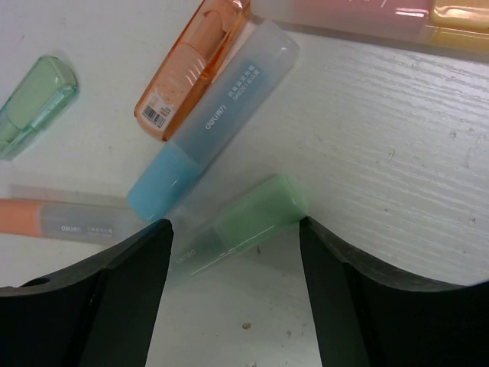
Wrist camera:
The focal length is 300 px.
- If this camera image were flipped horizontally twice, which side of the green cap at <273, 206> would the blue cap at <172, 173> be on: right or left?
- left
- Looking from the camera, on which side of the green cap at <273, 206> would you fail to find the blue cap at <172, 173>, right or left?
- right
